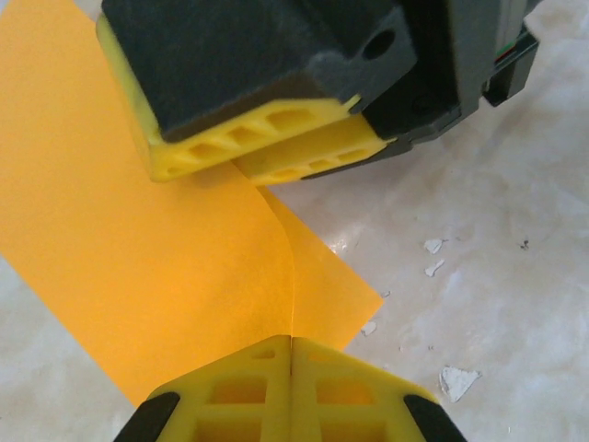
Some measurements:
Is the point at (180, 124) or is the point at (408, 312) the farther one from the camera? the point at (408, 312)
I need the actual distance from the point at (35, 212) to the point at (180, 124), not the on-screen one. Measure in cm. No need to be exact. 12 cm
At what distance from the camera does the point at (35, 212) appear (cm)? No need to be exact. 15 cm
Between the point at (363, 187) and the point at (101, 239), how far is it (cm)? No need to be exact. 12 cm
